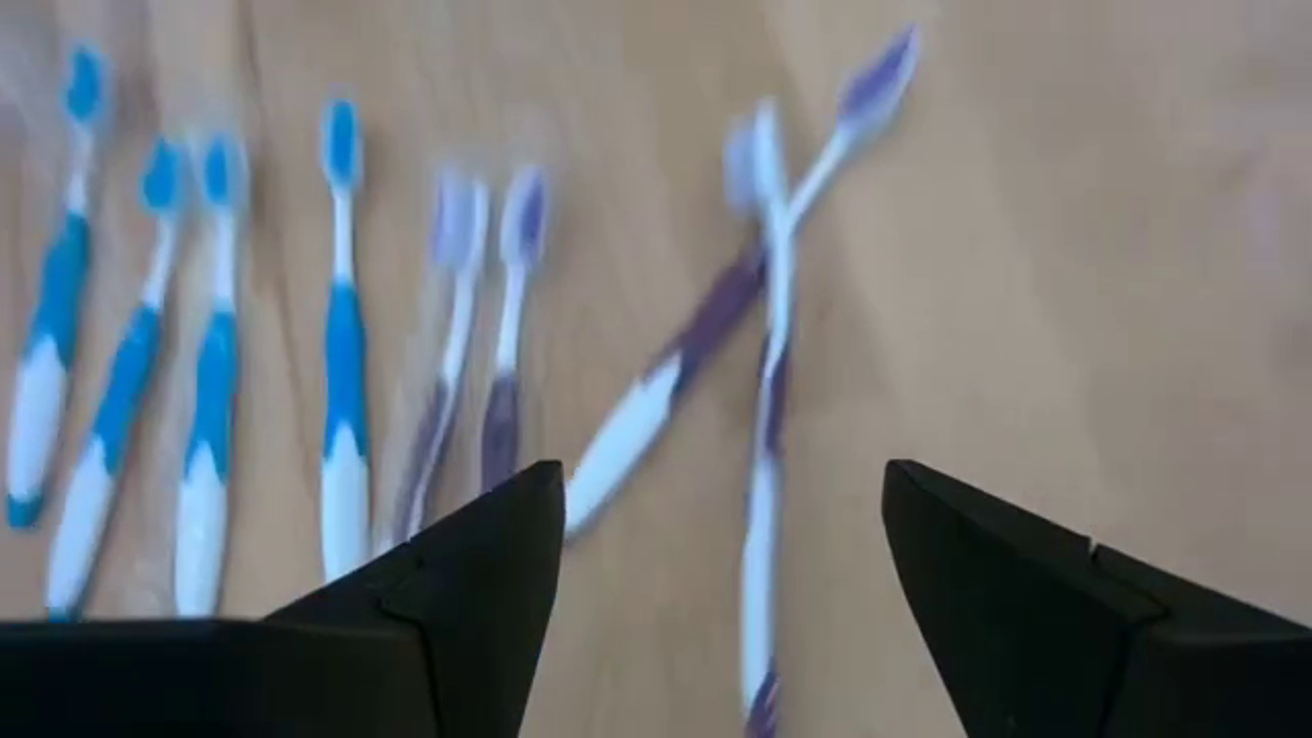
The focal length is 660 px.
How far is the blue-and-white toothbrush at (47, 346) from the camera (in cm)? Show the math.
Real size ~ 18.9 cm
Edge pixels: (17, 525), (98, 58)
Size in pixels = sqrt((98 - 17)**2 + (525 - 58)**2) = 474 px
Distance from the camera = focal length * real size / size in pixels = 660 * 18.9 / 474 = 26.3 cm
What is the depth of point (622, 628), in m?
0.192
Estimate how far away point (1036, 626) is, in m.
0.069
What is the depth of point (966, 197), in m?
0.190
